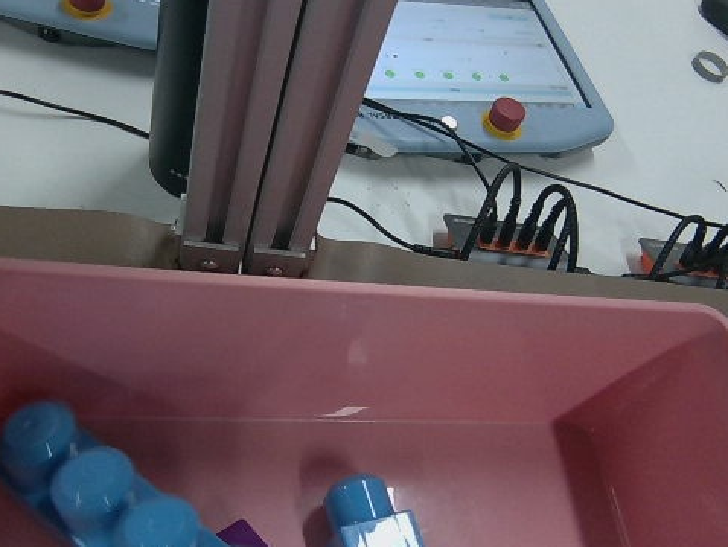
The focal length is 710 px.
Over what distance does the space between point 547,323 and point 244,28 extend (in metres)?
0.161

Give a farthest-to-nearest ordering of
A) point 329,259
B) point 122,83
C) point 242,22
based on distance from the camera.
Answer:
point 122,83, point 329,259, point 242,22

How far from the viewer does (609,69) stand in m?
0.779

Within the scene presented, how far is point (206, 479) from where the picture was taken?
29.9cm

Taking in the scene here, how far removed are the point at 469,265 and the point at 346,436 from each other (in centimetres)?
13.5

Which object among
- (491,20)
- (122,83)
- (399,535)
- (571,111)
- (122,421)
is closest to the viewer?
(399,535)

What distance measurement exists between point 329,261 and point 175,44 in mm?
161

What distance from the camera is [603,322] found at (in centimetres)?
29.0

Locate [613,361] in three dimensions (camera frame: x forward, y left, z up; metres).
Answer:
(0.318, -0.111, -0.039)

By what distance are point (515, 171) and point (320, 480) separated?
10.66 inches

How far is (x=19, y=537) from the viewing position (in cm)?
26.7

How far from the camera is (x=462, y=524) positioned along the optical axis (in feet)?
1.046

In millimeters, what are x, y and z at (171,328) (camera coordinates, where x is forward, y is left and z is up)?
(256, 70, -20)

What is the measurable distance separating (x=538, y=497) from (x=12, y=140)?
1.421ft

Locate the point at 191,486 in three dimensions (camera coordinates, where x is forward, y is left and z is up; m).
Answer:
(0.295, 0.072, -0.089)

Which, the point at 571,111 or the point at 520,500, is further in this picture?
the point at 571,111

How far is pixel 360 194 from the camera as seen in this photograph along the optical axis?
573mm

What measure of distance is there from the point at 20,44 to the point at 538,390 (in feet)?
1.617

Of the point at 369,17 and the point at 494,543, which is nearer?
the point at 369,17

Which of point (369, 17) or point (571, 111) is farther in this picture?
point (571, 111)

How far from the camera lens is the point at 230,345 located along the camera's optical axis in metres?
0.270

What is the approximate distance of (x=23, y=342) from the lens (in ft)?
0.827

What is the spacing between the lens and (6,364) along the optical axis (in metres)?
0.262
